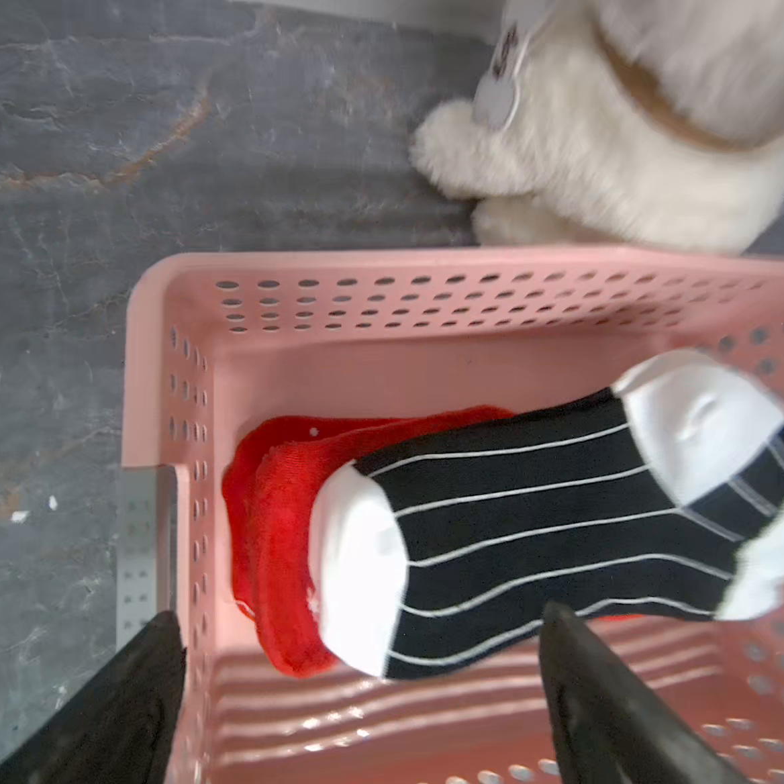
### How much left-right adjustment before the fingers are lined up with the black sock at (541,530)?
Something like 6.9 cm right.

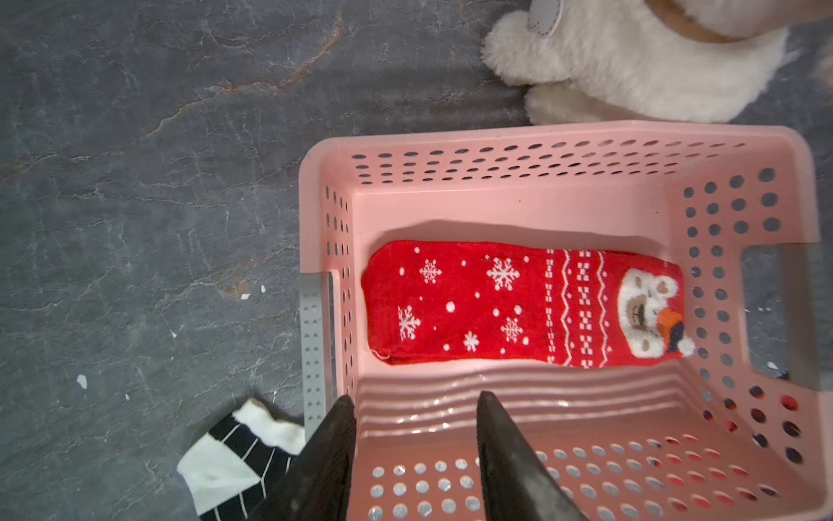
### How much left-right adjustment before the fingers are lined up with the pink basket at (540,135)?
Something like 6.9 cm right.

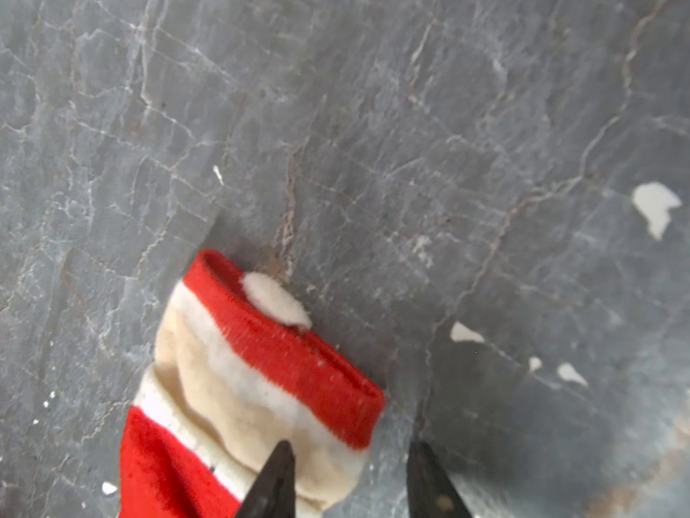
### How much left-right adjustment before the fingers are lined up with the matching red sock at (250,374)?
Something like 3.1 cm left.

